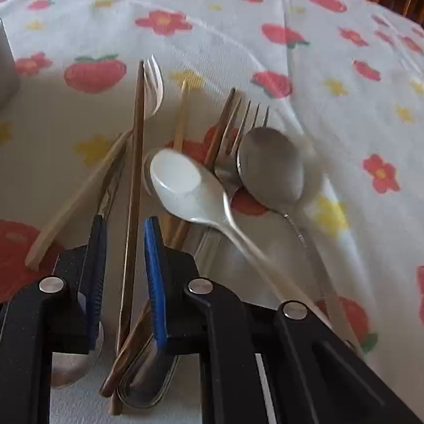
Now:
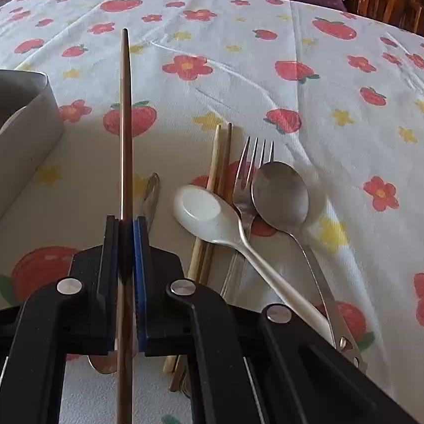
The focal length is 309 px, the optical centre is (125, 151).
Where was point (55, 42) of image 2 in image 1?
out of view
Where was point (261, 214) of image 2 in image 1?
[249, 188]
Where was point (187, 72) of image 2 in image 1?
[163, 27]
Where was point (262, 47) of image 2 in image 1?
[247, 9]
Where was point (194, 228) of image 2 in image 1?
[168, 202]
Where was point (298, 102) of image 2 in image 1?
[288, 67]
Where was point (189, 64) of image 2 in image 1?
[166, 20]
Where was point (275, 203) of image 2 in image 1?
[267, 175]
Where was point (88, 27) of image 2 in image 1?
out of view
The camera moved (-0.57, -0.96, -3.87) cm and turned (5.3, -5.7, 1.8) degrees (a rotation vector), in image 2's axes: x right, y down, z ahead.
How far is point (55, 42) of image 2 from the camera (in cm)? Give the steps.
Same point in image 1: out of view, so can't triangulate
Depth ≈ 44.9 cm
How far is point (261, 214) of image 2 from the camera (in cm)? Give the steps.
Same point in image 1: (249, 188)
Lens distortion: too large to triangulate
Depth ≈ 18.6 cm
